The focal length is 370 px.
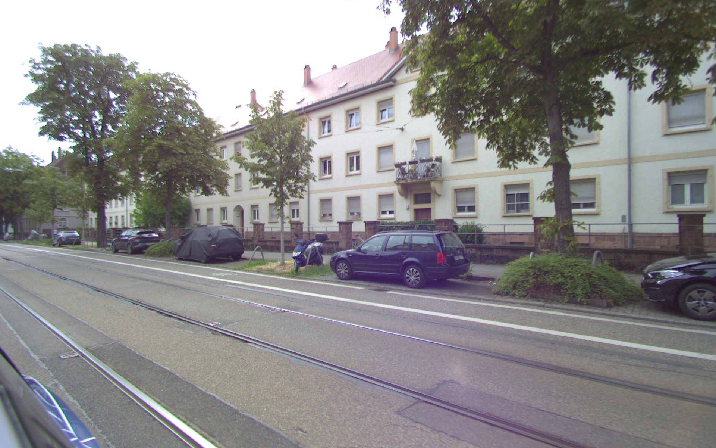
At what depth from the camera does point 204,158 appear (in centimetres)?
2286

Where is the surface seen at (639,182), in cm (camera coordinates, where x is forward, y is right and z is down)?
(1523, 1177, -159)

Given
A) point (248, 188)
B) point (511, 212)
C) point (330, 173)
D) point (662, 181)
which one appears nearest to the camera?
point (662, 181)

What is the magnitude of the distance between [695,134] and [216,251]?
65.4ft

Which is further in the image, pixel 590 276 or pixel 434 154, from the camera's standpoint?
pixel 434 154

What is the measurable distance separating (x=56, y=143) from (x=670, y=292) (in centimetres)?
3628

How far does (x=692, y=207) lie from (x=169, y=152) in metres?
24.0

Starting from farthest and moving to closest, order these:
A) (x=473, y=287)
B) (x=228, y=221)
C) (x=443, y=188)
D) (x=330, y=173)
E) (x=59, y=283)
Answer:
(x=228, y=221), (x=330, y=173), (x=443, y=188), (x=59, y=283), (x=473, y=287)

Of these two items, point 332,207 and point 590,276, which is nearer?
point 590,276

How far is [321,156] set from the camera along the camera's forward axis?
2756cm

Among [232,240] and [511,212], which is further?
[511,212]

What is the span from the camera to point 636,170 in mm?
15306

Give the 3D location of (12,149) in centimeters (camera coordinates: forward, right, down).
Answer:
(5528, -5052, -1055)

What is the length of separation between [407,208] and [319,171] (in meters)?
8.35

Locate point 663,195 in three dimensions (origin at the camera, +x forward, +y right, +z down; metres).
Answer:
(14.76, 12.33, -1.06)

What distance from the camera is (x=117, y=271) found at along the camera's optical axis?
1420cm

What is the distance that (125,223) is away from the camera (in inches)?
2169

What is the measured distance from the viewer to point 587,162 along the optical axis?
16.4 meters

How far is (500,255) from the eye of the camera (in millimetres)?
12974

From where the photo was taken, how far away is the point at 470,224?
65.7 feet

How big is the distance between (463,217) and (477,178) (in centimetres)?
215

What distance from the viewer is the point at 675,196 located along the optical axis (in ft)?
48.1

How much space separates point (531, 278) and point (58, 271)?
640 inches
